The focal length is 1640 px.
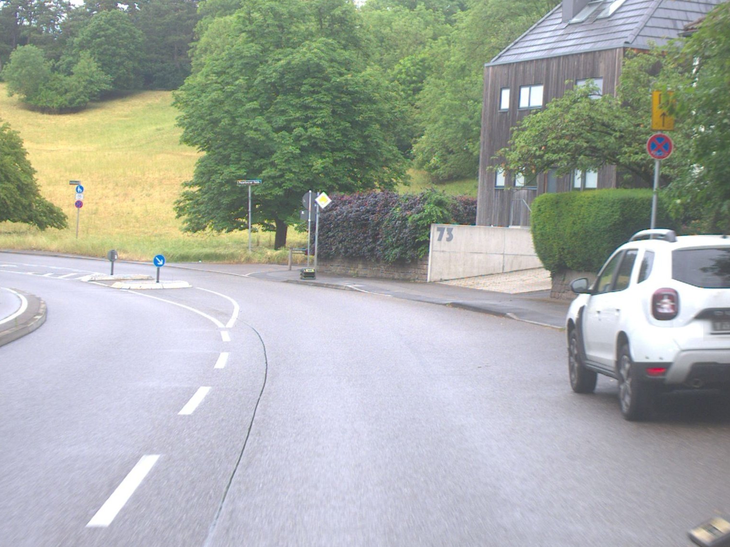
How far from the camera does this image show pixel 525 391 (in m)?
17.3

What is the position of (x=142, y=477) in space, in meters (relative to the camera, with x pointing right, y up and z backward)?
(-1.45, -1.32, -10.67)

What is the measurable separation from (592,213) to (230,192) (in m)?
43.6

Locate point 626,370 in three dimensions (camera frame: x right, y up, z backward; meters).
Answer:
(2.43, -0.89, -15.25)

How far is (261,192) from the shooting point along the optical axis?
255 ft

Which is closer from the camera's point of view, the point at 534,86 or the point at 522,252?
the point at 522,252

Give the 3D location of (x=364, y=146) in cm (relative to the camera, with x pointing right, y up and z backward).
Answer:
(-5, 606, -7860)

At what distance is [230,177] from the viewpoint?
253ft

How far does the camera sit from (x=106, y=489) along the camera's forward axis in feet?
33.3

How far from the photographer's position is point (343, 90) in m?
78.0

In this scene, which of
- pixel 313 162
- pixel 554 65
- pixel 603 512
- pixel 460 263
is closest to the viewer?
pixel 603 512

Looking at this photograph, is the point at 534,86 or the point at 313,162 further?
the point at 313,162

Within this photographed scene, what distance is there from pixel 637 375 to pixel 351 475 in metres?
3.99

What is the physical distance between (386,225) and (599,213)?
64.4 ft

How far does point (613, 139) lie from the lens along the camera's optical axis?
3852 centimetres

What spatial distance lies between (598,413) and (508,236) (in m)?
37.0

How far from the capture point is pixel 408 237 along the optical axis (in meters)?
53.3

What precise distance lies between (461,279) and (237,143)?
30.3m

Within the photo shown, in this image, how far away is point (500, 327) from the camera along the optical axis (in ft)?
98.5

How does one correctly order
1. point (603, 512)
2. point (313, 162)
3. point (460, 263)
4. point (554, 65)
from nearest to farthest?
point (603, 512), point (460, 263), point (554, 65), point (313, 162)

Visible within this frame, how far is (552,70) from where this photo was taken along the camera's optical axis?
57.8 meters

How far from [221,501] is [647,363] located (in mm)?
5242
